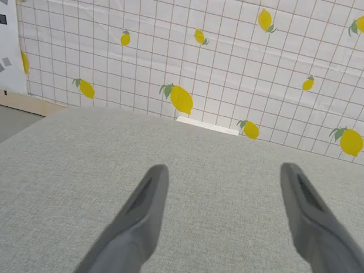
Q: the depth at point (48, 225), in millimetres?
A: approximately 251 millimetres
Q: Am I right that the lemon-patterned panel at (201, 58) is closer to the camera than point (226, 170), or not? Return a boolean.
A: false
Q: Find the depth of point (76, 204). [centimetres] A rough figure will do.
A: approximately 27 centimetres
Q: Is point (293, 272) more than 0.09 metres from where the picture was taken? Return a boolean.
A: true
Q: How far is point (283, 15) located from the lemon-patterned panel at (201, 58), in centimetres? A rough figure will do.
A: approximately 26 centimetres
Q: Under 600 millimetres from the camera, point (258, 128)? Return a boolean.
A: false
